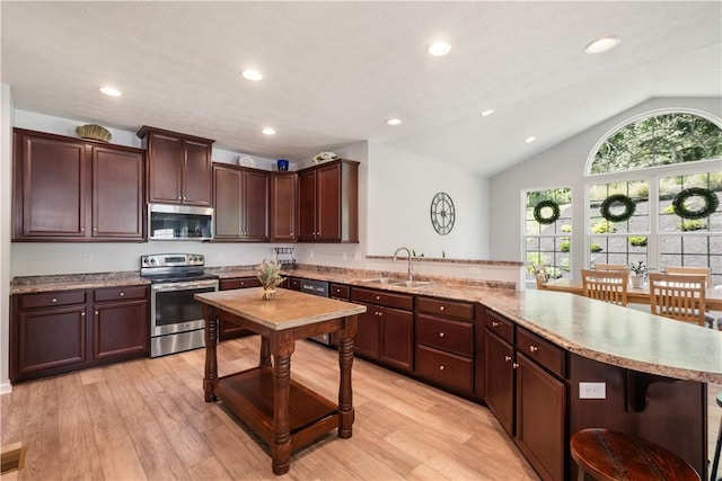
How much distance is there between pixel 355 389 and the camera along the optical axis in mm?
3023

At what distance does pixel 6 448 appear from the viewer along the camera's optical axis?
1.02m

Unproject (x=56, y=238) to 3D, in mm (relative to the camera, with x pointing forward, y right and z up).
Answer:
(3396, -3258, 24)

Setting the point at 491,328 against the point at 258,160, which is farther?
the point at 258,160

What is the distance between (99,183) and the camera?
3.63m

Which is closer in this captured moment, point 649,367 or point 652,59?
point 649,367

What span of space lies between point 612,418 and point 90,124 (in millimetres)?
5413

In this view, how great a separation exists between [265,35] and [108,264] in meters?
3.56

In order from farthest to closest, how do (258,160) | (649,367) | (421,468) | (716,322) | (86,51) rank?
(258,160), (716,322), (86,51), (421,468), (649,367)

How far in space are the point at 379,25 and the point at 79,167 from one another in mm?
3608

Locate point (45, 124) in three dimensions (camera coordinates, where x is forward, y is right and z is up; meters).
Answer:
(3.58, -3.56, 1.31)

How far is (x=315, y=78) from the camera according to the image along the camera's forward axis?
275cm

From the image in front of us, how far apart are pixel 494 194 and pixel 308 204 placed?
4.99 m

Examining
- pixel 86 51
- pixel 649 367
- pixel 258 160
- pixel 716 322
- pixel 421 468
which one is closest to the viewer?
pixel 649 367

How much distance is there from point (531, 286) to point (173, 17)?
24.9 ft

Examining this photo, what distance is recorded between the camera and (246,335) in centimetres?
470

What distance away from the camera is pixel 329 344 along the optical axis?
417 cm

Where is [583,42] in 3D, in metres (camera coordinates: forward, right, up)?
(2.27, 1.60, 1.42)

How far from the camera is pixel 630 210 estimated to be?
18.9 feet

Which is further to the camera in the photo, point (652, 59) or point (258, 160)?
point (258, 160)

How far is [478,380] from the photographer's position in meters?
2.70

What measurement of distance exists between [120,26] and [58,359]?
324 centimetres

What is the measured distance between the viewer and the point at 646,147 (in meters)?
5.63
